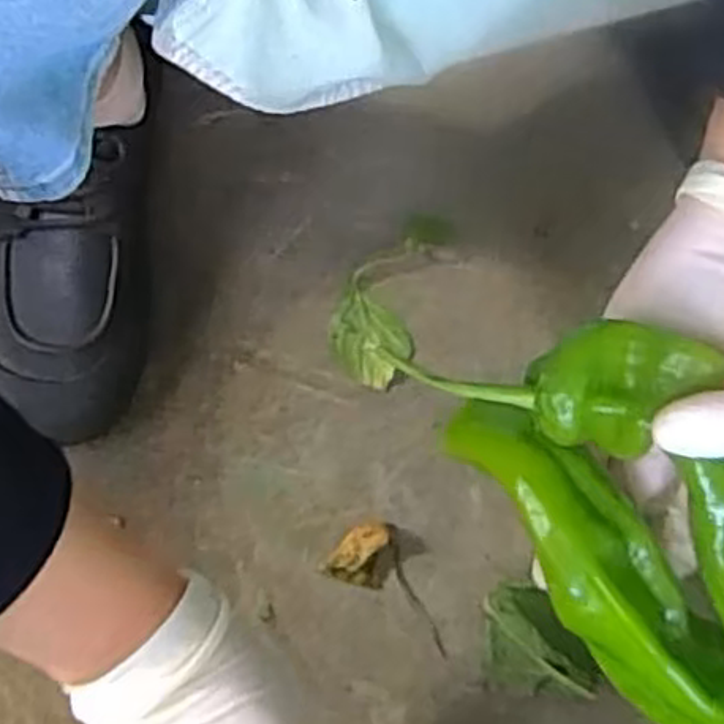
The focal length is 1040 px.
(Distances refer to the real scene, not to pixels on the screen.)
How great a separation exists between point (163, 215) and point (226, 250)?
0.04 m

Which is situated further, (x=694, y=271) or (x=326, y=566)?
(x=326, y=566)

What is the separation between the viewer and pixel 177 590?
1.324 feet

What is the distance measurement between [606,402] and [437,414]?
188 mm

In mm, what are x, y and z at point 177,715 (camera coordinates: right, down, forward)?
(-68, 126, 393)

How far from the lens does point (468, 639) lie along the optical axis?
0.52 meters

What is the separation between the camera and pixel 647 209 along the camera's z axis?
1.917 ft

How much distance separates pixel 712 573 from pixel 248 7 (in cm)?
28.0

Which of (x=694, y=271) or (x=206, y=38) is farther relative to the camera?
(x=206, y=38)

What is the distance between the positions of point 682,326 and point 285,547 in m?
0.24

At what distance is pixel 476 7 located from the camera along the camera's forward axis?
19.96 inches

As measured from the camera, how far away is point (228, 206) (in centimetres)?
59.4

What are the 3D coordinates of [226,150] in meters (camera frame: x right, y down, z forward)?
(-0.080, -0.125, 0.595)

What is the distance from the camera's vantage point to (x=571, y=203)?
588mm

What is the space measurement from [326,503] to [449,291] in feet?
0.44

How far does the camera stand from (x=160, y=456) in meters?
0.54

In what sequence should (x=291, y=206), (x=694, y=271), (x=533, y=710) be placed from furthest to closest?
(x=291, y=206) > (x=533, y=710) > (x=694, y=271)

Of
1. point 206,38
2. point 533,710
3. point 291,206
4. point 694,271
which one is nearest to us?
point 694,271

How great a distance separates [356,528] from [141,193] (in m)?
0.21

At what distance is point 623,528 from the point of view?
14.99 inches

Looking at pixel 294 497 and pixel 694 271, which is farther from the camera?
pixel 294 497

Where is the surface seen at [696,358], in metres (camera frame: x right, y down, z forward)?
(0.114, -0.003, 0.366)

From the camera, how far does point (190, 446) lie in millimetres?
544
